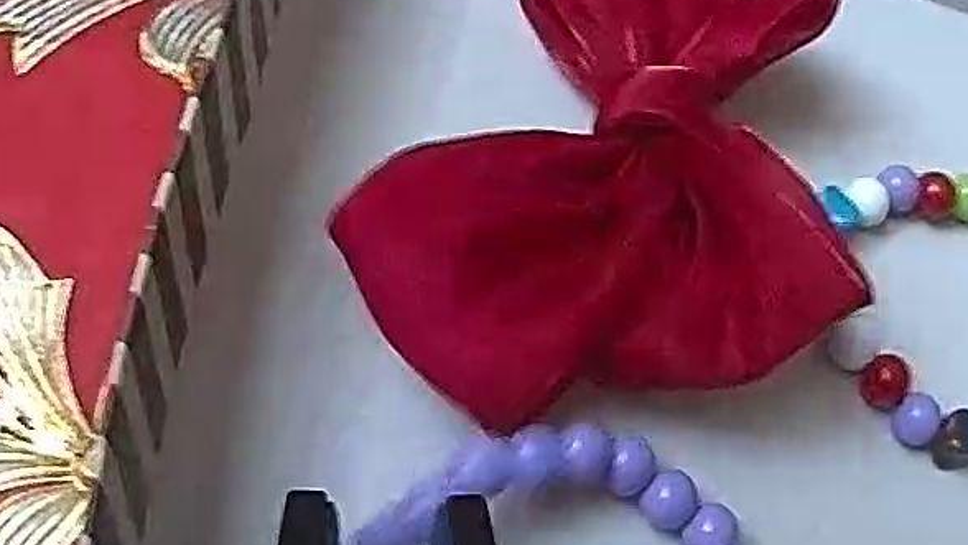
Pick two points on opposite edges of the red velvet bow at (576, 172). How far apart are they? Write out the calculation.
Actual size: about 7.1 cm
Edges: (347, 194), (777, 153)
Size in the image = sqrt((777 - 347)^2 + (194 - 153)^2) = 432 px
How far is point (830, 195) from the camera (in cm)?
17.6
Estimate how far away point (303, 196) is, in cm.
17.2
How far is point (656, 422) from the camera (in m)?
0.17
